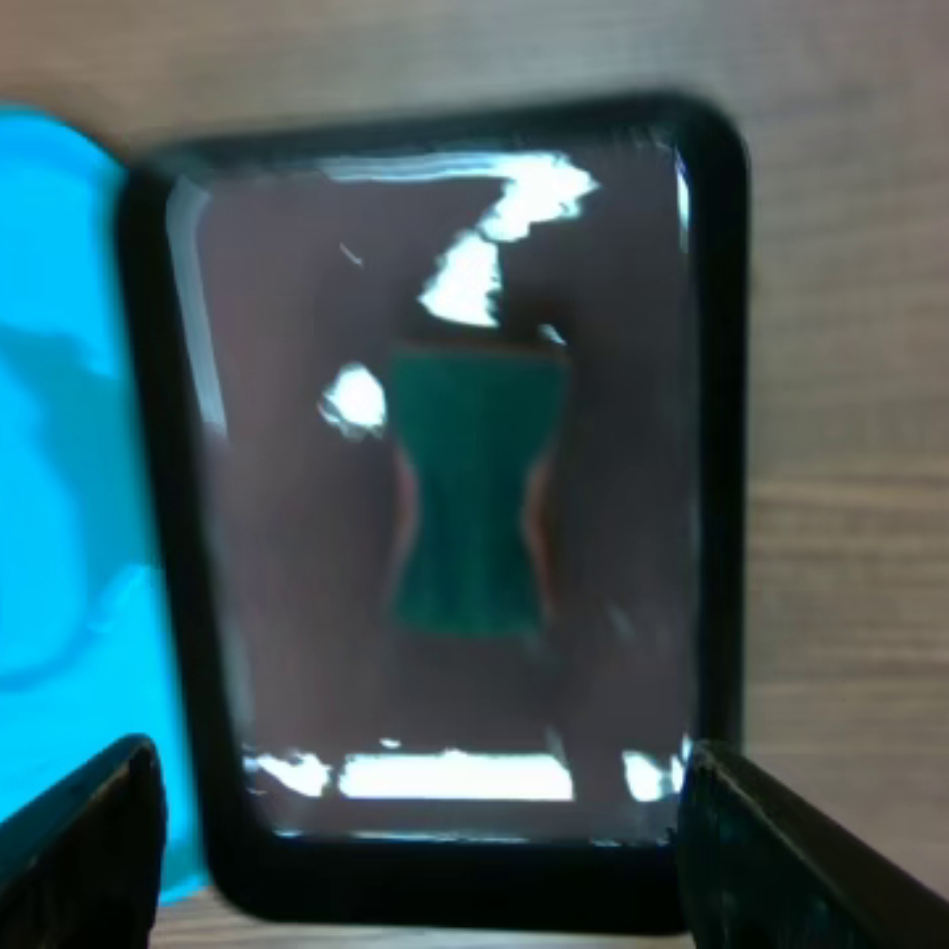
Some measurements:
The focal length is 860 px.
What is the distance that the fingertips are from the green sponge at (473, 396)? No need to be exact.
roughly 8 inches
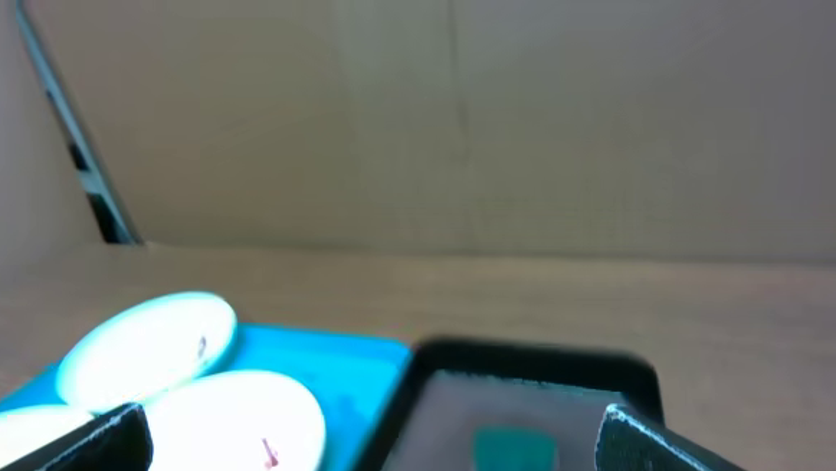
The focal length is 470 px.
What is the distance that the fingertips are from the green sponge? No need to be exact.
roughly 10 inches
